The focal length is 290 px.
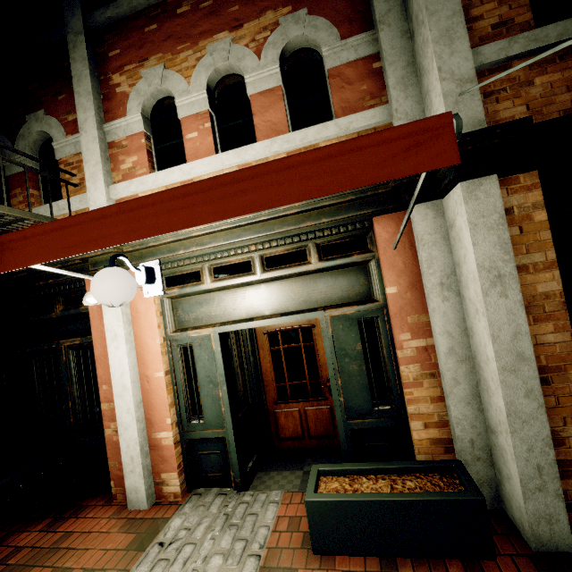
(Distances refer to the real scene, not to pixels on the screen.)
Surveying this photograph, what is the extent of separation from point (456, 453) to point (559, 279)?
1.96 meters

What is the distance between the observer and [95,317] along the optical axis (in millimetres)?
4031

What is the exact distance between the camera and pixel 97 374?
4008mm

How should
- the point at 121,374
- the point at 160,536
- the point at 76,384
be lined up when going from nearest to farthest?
the point at 160,536 < the point at 121,374 < the point at 76,384

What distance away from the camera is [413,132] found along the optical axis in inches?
51.0

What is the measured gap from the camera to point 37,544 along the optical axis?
10.9 ft

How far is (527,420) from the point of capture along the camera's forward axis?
2350 mm

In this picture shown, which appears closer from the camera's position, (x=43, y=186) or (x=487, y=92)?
(x=487, y=92)

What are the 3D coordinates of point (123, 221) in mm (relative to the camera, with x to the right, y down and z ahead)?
(-926, -370, 1632)

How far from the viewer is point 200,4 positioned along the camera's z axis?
3.74 m

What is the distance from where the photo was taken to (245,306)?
148 inches

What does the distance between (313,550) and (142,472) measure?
2.36m

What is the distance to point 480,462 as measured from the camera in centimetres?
282

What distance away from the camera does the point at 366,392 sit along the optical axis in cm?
338

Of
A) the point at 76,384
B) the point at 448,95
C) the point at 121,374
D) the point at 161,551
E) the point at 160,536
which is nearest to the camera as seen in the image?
the point at 448,95

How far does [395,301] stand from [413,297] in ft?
0.63

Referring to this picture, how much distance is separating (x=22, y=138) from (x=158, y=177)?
255 cm

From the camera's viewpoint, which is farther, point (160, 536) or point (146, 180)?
point (146, 180)

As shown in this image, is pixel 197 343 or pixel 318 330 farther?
pixel 318 330

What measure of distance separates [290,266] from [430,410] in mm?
2235

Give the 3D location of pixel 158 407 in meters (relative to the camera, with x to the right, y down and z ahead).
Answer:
(-1.69, 1.61, 3.79)

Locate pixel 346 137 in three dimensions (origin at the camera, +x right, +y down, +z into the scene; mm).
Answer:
(697, -1720, 3307)

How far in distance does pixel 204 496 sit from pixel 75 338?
2.90 meters
